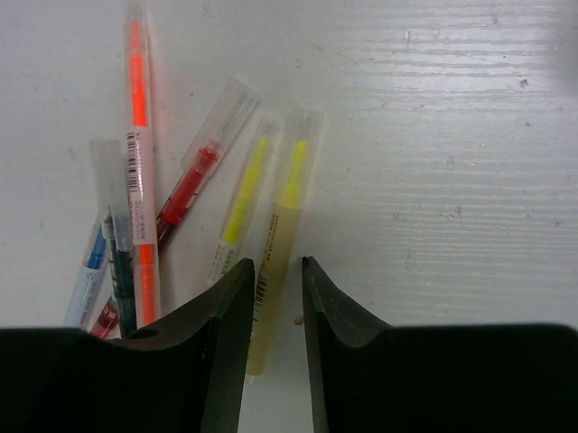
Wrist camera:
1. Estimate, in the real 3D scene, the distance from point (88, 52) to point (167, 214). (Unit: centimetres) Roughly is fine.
Roughly 8 centimeters
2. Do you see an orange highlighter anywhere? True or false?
True
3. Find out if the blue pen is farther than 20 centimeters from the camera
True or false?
False
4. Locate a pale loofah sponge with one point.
I'd need a view that shows the pale loofah sponge, and this one doesn't.
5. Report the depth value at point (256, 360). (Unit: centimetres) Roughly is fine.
Roughly 16 centimeters
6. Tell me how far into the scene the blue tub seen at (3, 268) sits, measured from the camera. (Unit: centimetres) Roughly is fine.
I can't spot any blue tub.
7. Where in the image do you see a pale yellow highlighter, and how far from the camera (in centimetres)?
(287, 212), 15 centimeters
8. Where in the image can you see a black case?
This image doesn't seem to have a black case in it.
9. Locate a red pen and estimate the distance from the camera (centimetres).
(195, 176), 15 centimeters
